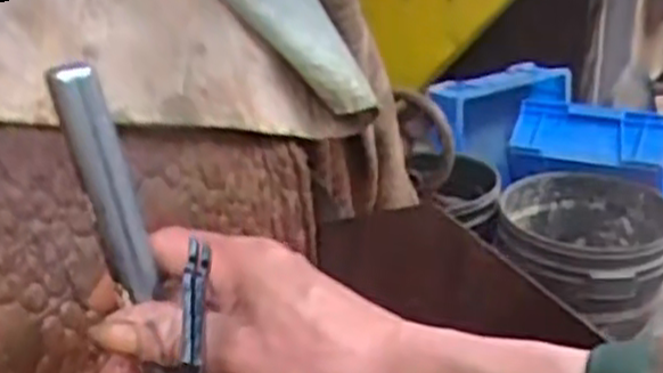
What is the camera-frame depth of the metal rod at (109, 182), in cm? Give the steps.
Edge pixels: (67, 65), (147, 300)
Real size across the line of sight ~ 10.0 cm
Apparent size = sqrt((147 - 67)**2 + (300 - 65)**2) = 248 px
Focal length ~ 860 px
Depth = focal length * real size / apparent size = 860 * 10.0 / 248 = 34.7 cm
